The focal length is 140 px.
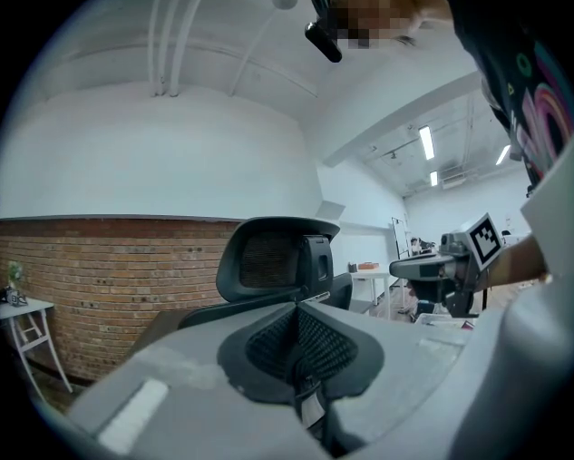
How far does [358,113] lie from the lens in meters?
1.03

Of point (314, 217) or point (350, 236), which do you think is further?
point (350, 236)

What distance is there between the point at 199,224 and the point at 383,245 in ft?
11.45

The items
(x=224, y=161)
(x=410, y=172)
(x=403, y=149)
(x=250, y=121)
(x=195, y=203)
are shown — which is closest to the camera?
(x=195, y=203)

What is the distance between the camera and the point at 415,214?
400.0 cm

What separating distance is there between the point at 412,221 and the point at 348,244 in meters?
4.42

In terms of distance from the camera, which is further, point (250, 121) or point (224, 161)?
point (250, 121)

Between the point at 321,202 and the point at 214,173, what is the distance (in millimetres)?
1028

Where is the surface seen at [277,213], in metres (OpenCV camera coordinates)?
(-0.087, -0.156, 1.294)

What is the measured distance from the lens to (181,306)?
808 millimetres

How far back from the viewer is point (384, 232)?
299.1 centimetres

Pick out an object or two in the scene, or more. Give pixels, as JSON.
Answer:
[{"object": "headrest", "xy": [269, 261]}]

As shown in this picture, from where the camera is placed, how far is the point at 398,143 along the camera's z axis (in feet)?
6.87

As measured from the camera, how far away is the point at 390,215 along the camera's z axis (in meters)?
3.14

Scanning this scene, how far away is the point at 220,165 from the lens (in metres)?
1.08

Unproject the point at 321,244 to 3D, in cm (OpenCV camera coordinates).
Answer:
(7.0, 3.0, 27.1)

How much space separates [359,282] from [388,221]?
2.02 m

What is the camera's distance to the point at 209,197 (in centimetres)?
98.7
